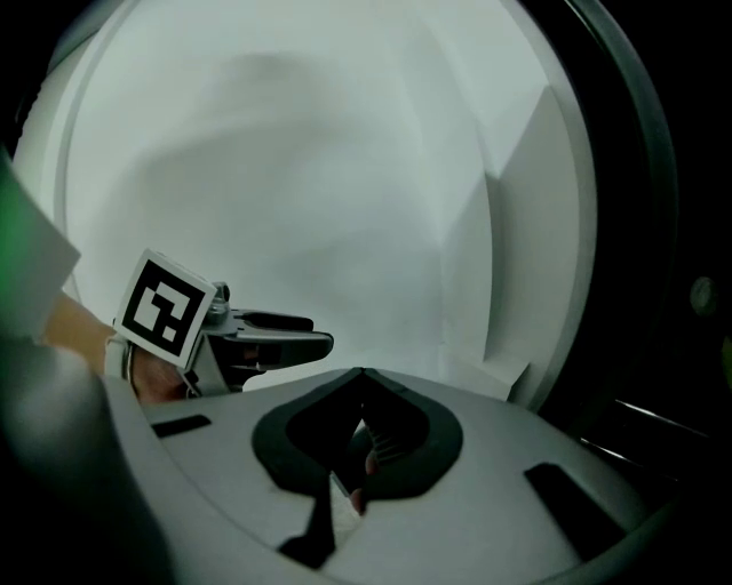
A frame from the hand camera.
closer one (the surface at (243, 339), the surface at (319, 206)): The surface at (243, 339).
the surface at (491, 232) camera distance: 0.30 m.
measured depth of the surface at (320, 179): 0.30 m.
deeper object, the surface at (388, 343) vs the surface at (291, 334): The surface at (388, 343).
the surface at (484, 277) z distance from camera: 0.35 m.
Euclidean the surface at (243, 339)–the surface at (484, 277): 0.44 m.
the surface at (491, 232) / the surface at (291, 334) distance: 0.40 m.
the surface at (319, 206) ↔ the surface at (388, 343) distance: 0.36 m.
